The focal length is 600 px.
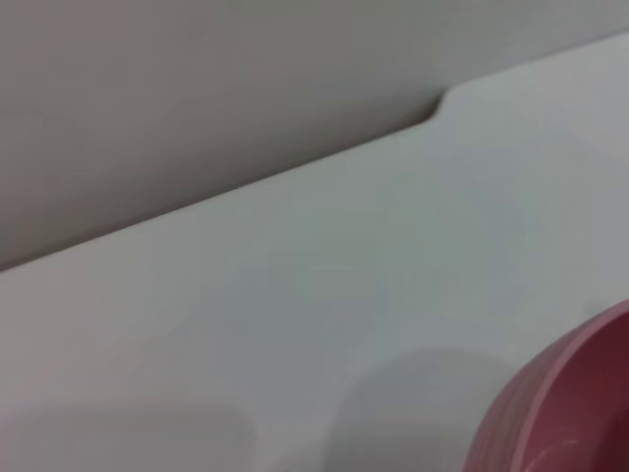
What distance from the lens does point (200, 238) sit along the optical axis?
12.31 inches

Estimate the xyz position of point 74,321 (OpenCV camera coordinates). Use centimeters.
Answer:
(-10.6, 3.7, 27.4)

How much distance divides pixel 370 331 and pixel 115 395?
12.0cm

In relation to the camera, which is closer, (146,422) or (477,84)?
(146,422)

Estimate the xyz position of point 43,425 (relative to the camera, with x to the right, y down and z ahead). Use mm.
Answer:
(-106, 75, 243)

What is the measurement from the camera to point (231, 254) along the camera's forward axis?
310 millimetres

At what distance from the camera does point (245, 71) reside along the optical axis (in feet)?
0.983

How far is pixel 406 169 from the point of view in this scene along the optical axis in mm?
367

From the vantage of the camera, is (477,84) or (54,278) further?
(477,84)

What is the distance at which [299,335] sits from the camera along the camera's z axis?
11.25 inches

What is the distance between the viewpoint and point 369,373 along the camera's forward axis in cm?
27.9

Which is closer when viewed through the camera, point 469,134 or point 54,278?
point 54,278

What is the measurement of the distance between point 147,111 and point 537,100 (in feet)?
0.934

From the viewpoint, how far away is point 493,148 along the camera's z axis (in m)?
0.392

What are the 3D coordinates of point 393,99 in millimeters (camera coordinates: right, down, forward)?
(55, -90, 388)

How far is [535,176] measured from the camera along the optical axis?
38.2 centimetres

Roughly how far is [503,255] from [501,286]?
23 mm

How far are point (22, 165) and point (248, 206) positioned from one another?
0.370 feet

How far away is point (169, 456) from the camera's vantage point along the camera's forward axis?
24.2cm

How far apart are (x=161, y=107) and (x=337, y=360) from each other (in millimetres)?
146

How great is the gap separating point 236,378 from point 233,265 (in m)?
0.062
